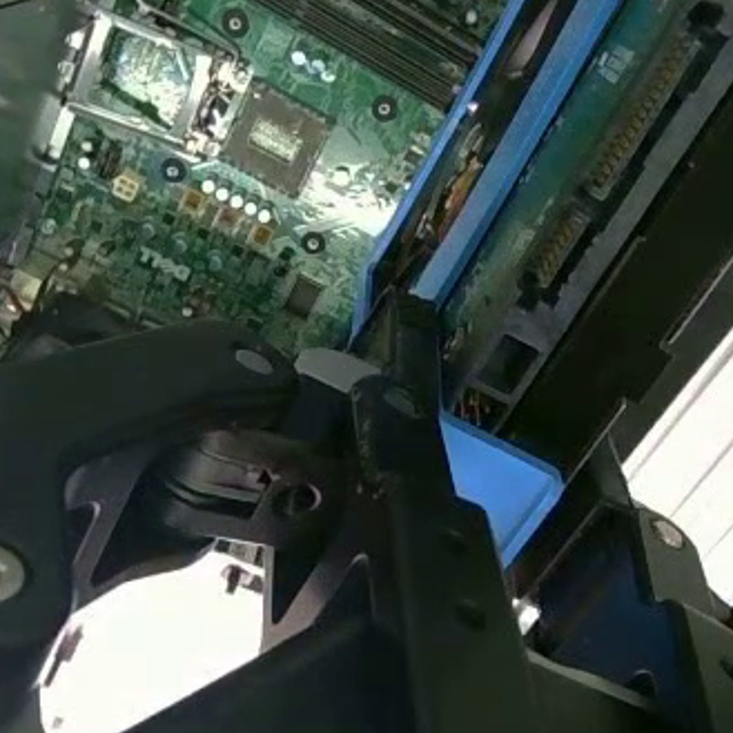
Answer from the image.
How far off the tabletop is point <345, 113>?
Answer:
0.0 centimeters
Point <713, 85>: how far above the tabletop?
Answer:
31.0 centimeters
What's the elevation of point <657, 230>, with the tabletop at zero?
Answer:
31.2 centimeters
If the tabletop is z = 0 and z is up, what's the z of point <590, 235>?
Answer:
31.1 centimeters
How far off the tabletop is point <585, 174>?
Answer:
30.9 centimeters
